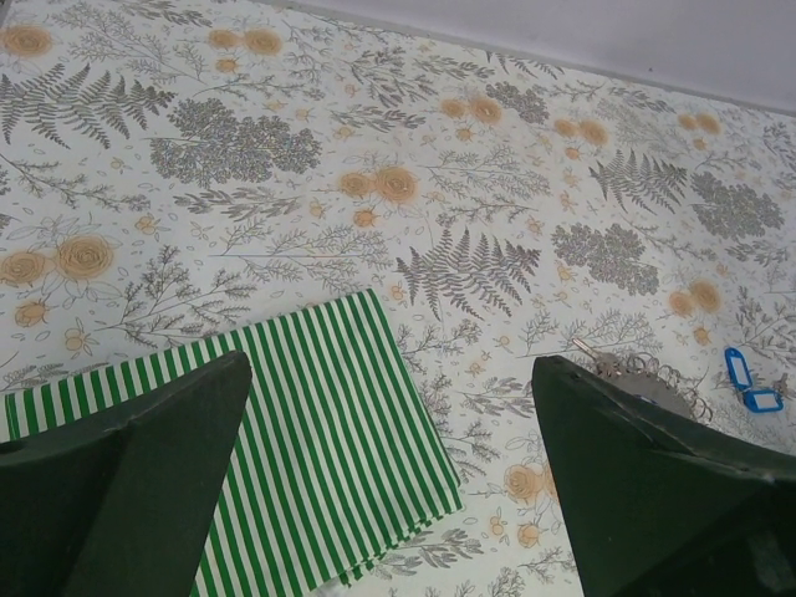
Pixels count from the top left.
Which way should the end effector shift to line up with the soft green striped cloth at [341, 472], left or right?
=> left
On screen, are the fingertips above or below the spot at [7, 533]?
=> above
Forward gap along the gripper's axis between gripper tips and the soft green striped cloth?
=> 5.0 cm
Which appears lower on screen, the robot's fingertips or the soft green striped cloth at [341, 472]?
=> the soft green striped cloth at [341, 472]
